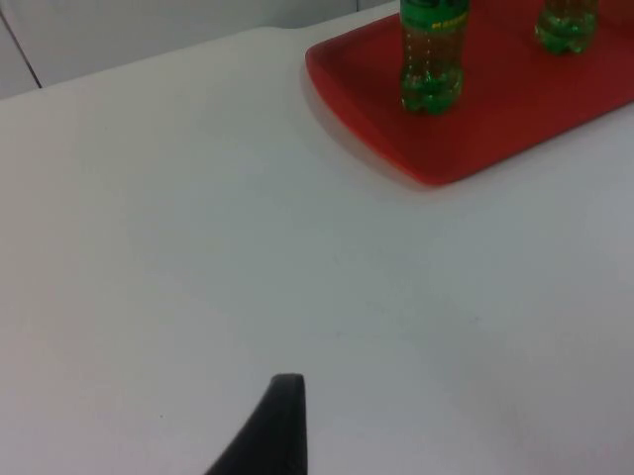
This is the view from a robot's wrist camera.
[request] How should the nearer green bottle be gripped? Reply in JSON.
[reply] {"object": "nearer green bottle", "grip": "around the sides", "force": "gentle but firm", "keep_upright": true}
[request] Estimate the camera's range to the tray at (475, 135). Answer in a sentence.
[reply] Its depth is about 23.0in.
[request] Find the depth of the spot at pixel (109, 266). Tell me briefly.
[reply] About 20.6in from the camera.
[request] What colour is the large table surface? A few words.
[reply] Plain white
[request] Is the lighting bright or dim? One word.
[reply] Bright
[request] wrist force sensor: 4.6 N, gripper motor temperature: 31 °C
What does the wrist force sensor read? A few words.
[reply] 4.6 N
